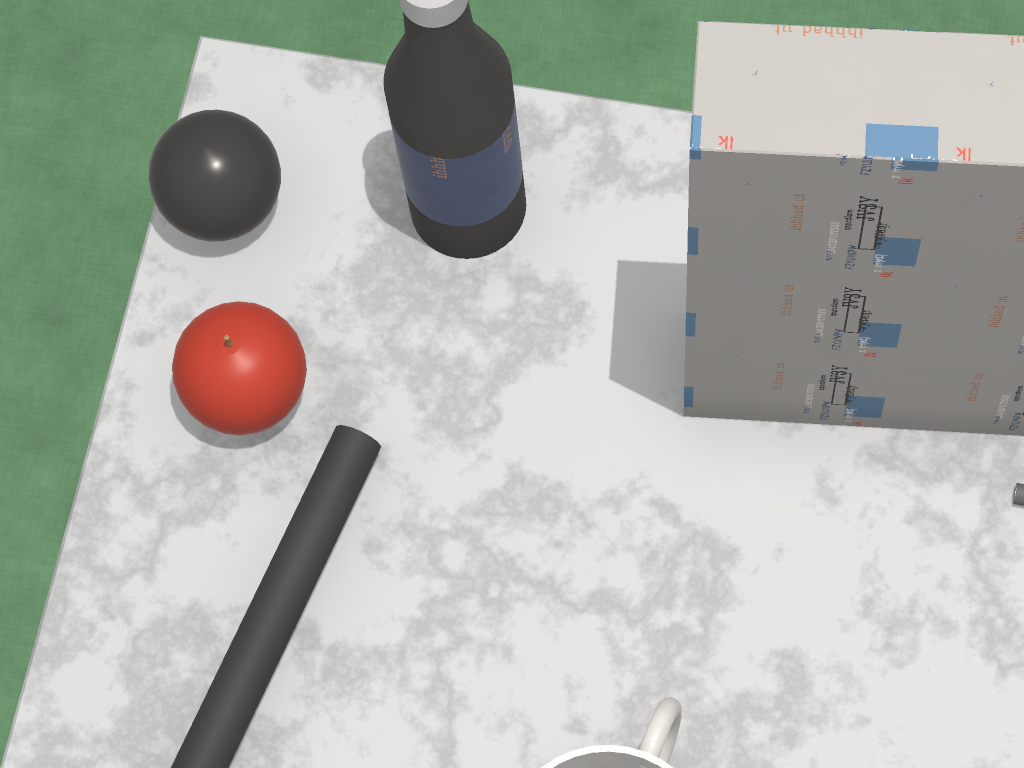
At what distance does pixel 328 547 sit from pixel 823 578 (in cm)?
24.0

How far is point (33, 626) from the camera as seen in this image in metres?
2.122

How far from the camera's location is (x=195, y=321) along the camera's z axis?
1.260 meters

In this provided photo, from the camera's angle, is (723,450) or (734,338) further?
(723,450)

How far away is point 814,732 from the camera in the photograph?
122.1 cm

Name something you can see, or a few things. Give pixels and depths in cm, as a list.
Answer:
- bottle (455,130): 118.8 cm

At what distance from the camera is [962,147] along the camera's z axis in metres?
0.998

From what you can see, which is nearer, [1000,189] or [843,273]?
[1000,189]

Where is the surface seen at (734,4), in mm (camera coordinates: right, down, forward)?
(198, -337, 2296)

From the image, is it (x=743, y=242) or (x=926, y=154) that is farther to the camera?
(x=743, y=242)

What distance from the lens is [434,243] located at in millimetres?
1313

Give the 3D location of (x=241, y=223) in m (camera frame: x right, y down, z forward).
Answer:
(-0.135, -0.080, 1.291)

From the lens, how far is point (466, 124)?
3.893ft

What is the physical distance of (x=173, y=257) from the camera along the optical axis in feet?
4.358

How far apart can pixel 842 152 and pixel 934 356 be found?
0.681 ft

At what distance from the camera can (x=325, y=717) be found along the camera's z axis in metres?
1.236

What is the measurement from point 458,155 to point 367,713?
270 millimetres

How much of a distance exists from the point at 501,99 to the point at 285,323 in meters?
0.164
